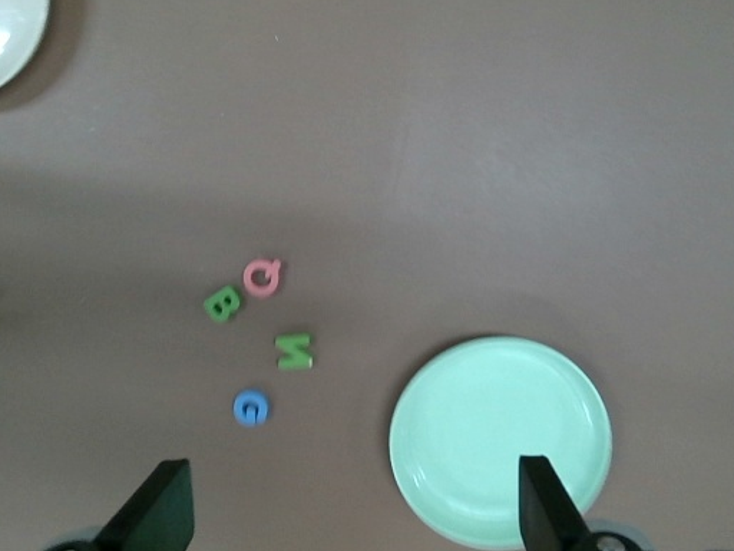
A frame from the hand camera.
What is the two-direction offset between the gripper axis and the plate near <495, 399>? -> right: 110 millimetres, down: 105 millimetres
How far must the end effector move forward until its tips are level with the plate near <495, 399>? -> about 340 millimetres
